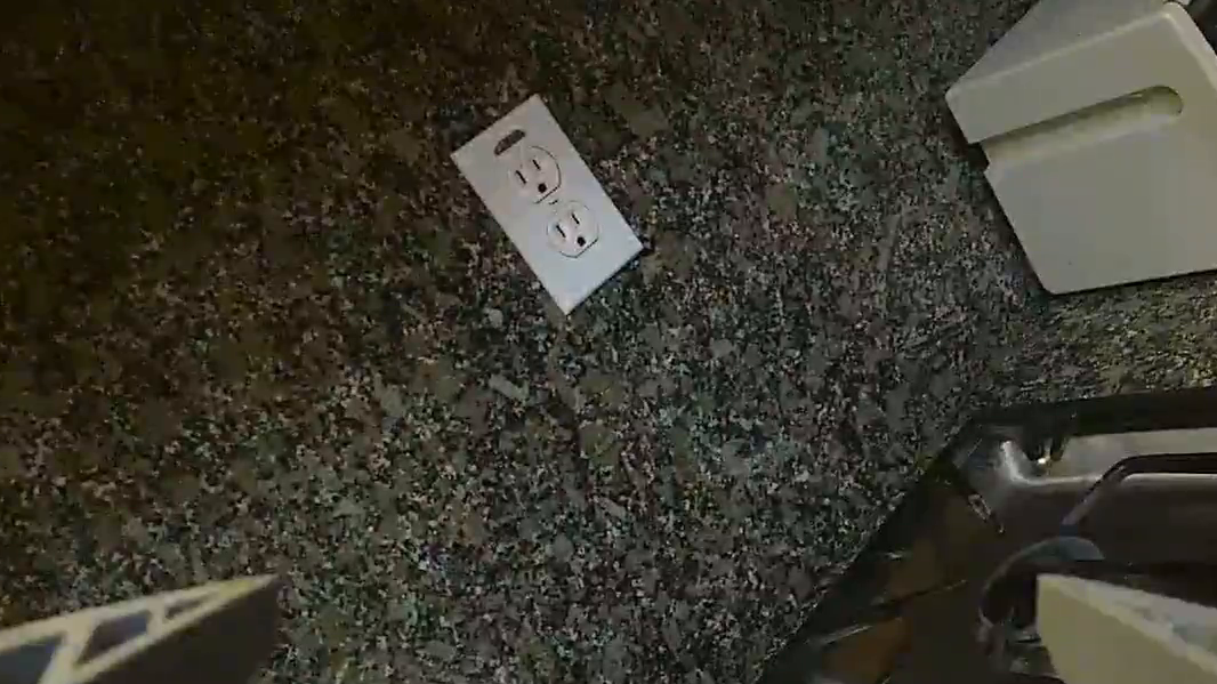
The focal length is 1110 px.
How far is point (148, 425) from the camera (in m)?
0.521
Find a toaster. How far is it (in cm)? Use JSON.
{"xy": [1168, 113], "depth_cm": 68.7}
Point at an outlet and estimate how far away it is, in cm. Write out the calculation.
Pixel: (529, 176)
Endpoints: (493, 125), (603, 280)
Apparent span = √((603 − 493)² + (280 − 125)²) = 190 px
True span ≈ 11.0 cm
Depth = focal length × true span ÷ apparent span = 1110 × 11.0 ÷ 190 = 64.3 cm
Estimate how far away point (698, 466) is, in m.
0.677
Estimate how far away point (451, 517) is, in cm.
59.4
